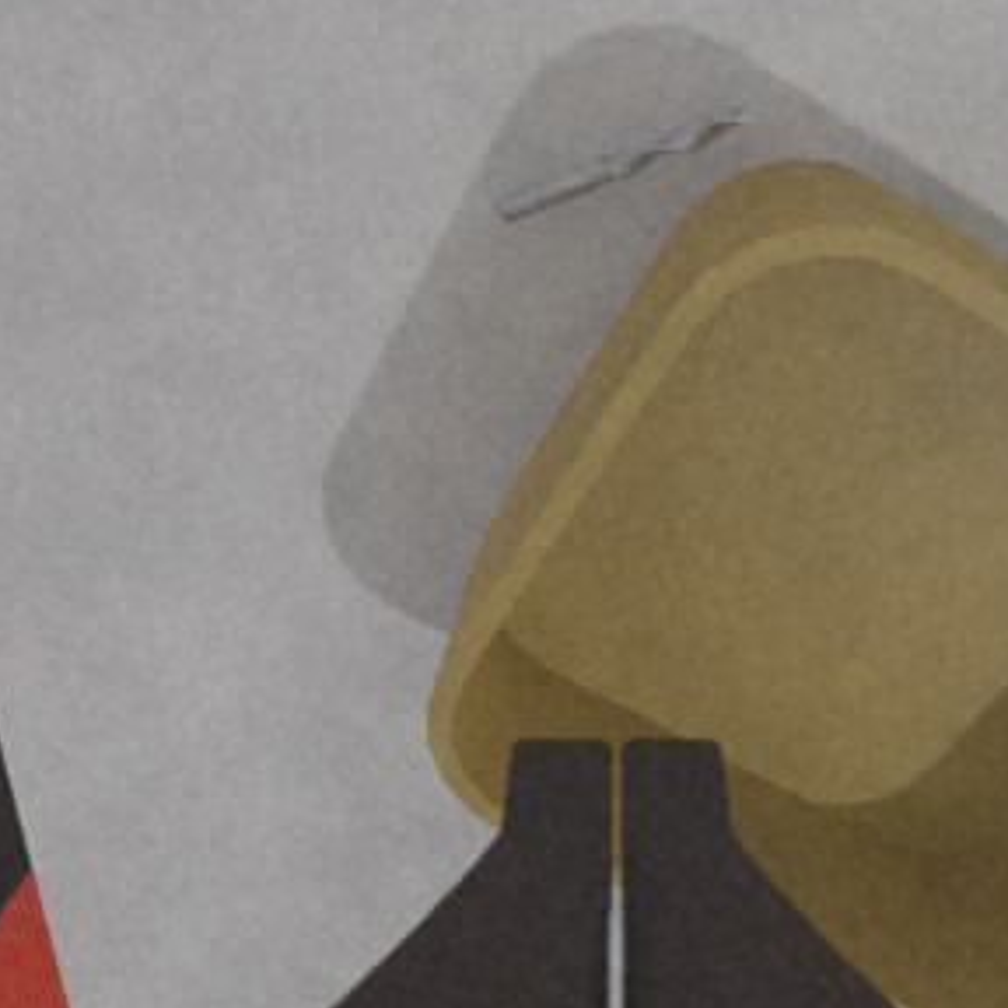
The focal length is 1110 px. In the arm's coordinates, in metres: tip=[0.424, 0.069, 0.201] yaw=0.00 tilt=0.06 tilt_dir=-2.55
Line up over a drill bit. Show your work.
Drill bit: pixel (614, 166)
Going straight down, the gripper lands at: (659, 190)
Error right in the image ≈ -0.013 m
Error up in the image ≈ 0.008 m
Image right, in the arm's axes = (cos(yaw), sin(yaw)) = (cos(0.00), sin(0.00)) = (1.000, 0.000)
Image up, in the arm's axes = (-sin(yaw), cos(yaw)) = (0.000, 1.000)
Move = error right × image right + error up × image up = -0.013 × (1.000, 0.000) + 0.008 × (0.000, 1.000) = (-0.013, 0.008) m
Goal = tip + move = (0.424, 0.069) + (-0.013, 0.008) = (0.411, 0.077) m
Length of the move = √((-0.013)² + 0.008²) = 0.015 m
Already lined up (within 0.02 m)? 0.015 < 0.02, so yes
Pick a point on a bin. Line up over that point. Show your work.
Bin: pixel (943, 603)
Going straight down, the gripper lands at: (659, 190)
Error right in the image ≈ 0.101 m
Error up in the image ≈ -0.142 m
Image right, in the arm's axes = (cos(yaw), sin(yaw)) = (cos(0.00), sin(0.00)) = (1.000, 0.000)
Image up, in the arm's axes = (-sin(yaw), cos(yaw)) = (0.000, 1.000)
Move = error right × image right + error up × image up = 0.101 × (1.000, 0.000) + (-0.142) × (0.000, 1.000) = (0.101, -0.142) m
Goal = tip + move = (0.424, 0.069) + (0.101, -0.142) = (0.525, -0.073) m
Length of the move = √(0.101² + (-0.142)²) = 0.174 m
Already lined up (within 0.02 m)? 0.174 ≥ 0.02, so no
